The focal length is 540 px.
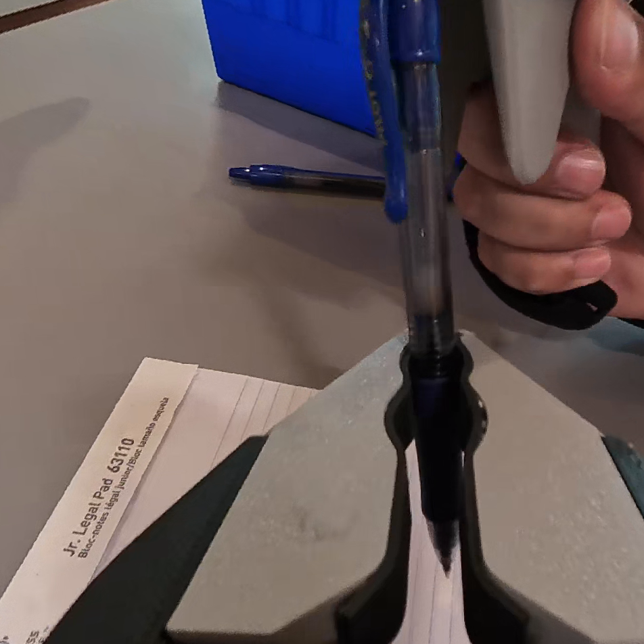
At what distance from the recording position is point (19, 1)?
1.576 ft

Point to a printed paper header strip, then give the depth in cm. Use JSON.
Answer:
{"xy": [111, 491], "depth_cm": 19.7}

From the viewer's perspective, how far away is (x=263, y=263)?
287 millimetres

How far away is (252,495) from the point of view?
3.34 inches

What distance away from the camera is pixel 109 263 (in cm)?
28.2

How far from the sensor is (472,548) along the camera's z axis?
0.069 metres

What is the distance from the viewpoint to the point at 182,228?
0.994ft

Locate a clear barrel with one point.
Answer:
[424, 239]

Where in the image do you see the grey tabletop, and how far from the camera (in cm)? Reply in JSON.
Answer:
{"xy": [34, 267], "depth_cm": 27.7}

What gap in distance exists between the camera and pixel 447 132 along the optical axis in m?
0.142

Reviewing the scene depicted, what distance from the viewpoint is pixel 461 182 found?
184 mm
